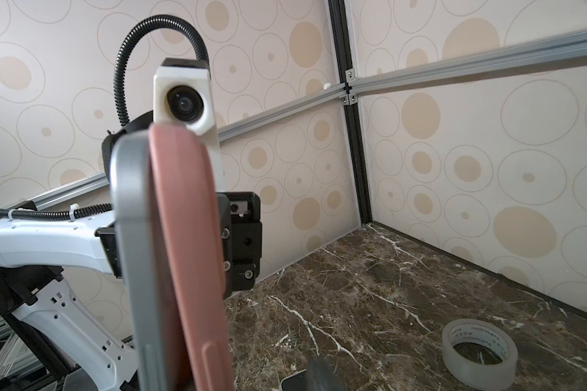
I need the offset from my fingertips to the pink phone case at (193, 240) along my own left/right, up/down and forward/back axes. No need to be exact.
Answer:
Left 1 centimeter, up 6 centimeters, back 1 centimeter
